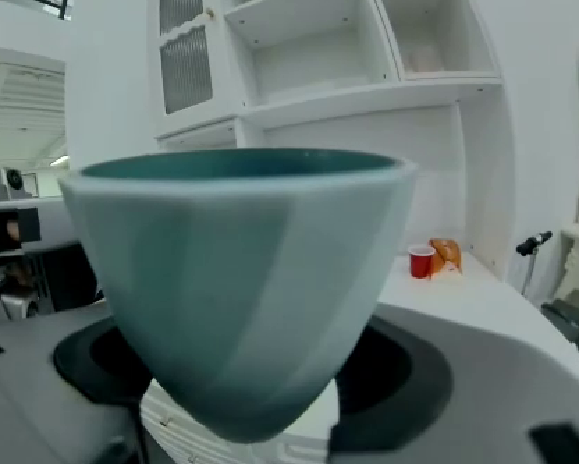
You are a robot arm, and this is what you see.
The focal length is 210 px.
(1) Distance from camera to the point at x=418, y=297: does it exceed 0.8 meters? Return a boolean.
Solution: False
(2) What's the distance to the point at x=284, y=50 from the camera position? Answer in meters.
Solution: 0.58 meters.
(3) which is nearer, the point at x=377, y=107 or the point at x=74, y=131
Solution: The point at x=377, y=107.
